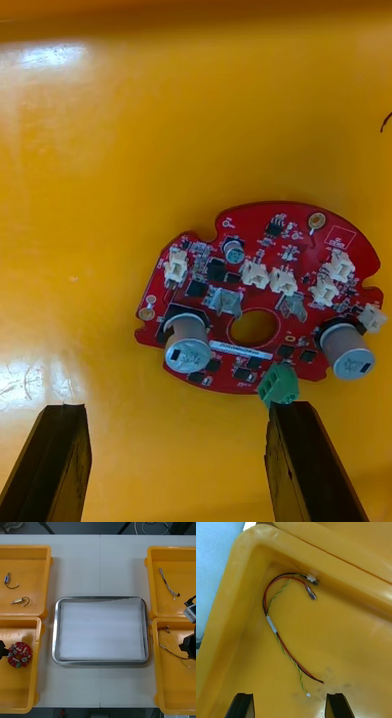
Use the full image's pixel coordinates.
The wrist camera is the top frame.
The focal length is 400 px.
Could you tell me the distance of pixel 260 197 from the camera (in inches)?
5.77

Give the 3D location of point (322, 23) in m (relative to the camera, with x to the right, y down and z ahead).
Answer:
(0.041, -0.077, 0.125)

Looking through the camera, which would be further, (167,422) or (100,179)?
(167,422)

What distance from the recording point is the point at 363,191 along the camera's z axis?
153mm

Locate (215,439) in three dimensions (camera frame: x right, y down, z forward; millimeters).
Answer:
(9, 82, 192)

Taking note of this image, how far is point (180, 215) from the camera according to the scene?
0.144 metres

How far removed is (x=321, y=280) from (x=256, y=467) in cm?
11.0

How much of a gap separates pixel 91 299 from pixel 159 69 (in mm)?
86

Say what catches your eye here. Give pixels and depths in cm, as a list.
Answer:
- board (263, 313): 15.9 cm

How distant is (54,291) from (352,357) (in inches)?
4.39

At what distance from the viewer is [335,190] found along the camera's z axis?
0.494 ft

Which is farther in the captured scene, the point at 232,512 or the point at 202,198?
the point at 232,512

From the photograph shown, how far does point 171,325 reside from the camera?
0.479 ft

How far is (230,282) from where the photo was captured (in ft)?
0.473

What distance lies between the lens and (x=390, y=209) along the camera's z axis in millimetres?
158

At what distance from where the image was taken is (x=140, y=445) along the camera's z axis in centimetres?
18.6

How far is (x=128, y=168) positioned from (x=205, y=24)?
2.03 inches

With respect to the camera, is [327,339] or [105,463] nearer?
[327,339]
